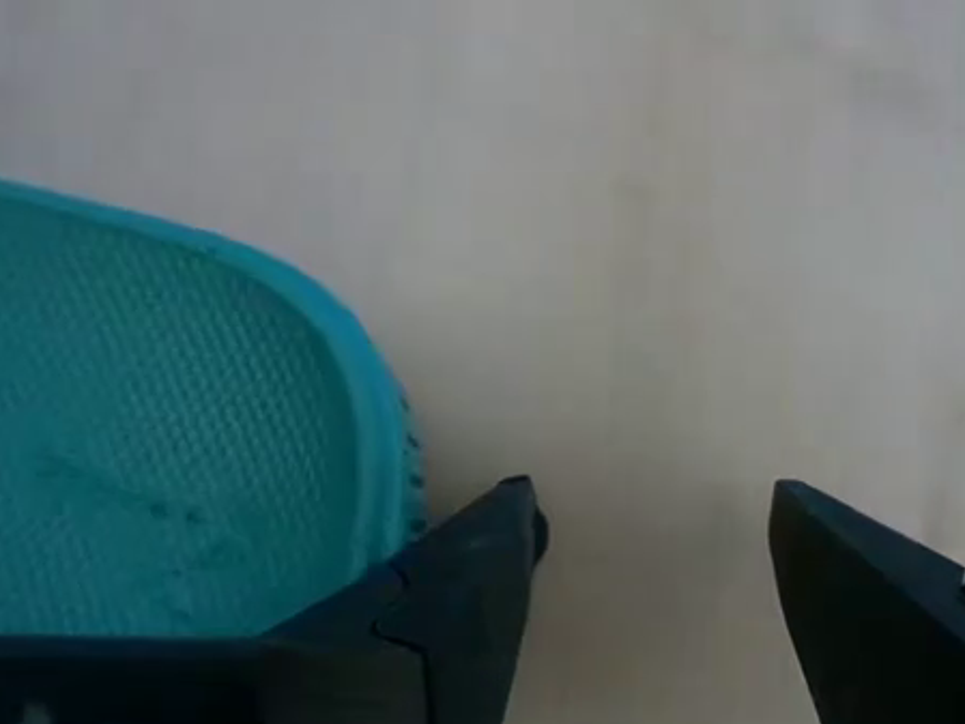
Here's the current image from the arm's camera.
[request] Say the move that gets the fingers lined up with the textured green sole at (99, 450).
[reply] 8.0 centimetres left / 1.3 centimetres up.
